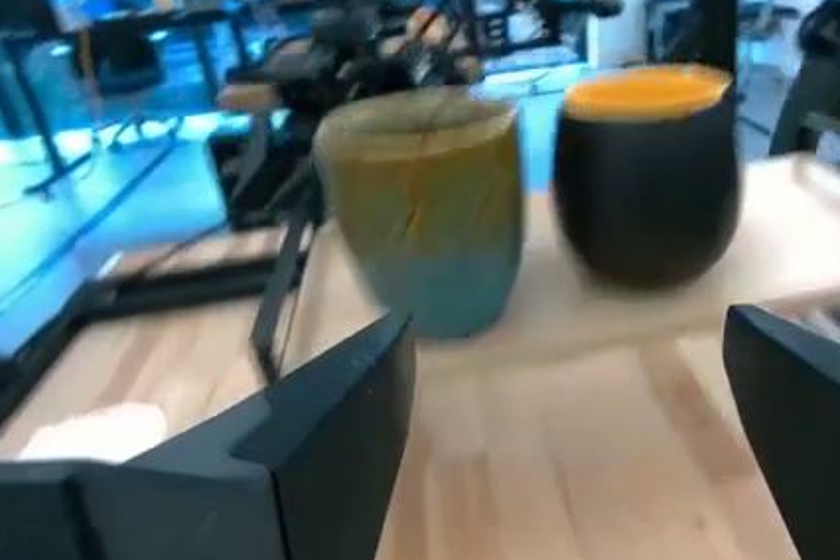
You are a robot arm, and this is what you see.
My fingers vs the yellow lip: how far apart, left to right? Use cm. Tell me briefly. Answer: For the yellow lip: 7.2 centimetres right.
What's the approach distance from the fingertips to the yellow lip? Use cm. Tell me briefly. Answer: About 26.7 centimetres, forward only.
